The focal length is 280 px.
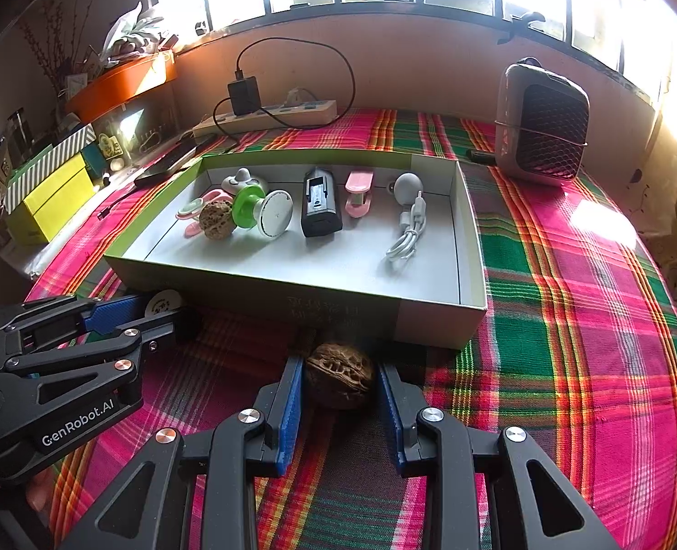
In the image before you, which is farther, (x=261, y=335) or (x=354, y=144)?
(x=354, y=144)

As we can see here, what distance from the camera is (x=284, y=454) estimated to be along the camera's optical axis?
0.217 ft

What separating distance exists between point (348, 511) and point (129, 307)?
15.6 cm

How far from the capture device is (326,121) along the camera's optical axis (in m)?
0.38

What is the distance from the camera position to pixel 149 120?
0.43 m

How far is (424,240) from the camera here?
182 millimetres

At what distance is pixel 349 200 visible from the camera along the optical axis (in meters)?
0.20

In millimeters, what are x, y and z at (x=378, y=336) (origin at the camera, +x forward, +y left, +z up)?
(133, -19, -30)

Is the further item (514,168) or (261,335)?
(514,168)

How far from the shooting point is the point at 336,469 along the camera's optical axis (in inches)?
3.77

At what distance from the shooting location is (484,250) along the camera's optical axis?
176 mm

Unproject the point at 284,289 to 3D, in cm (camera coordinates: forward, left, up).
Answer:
(12.2, 2.4, -0.6)

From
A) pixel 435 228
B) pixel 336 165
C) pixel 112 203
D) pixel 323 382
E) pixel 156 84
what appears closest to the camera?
pixel 323 382

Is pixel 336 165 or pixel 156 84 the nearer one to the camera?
pixel 336 165

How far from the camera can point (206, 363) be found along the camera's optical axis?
133 millimetres

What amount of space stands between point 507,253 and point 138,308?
9.65 inches

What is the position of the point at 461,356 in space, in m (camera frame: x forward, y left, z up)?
(0.126, -0.062, -0.040)

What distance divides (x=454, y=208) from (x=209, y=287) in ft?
0.58

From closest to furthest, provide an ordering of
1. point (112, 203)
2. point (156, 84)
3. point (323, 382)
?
point (323, 382) → point (112, 203) → point (156, 84)

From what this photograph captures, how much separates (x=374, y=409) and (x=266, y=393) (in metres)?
0.05

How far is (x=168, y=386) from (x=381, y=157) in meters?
0.22

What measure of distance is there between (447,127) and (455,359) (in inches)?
15.15

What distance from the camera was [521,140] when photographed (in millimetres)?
211
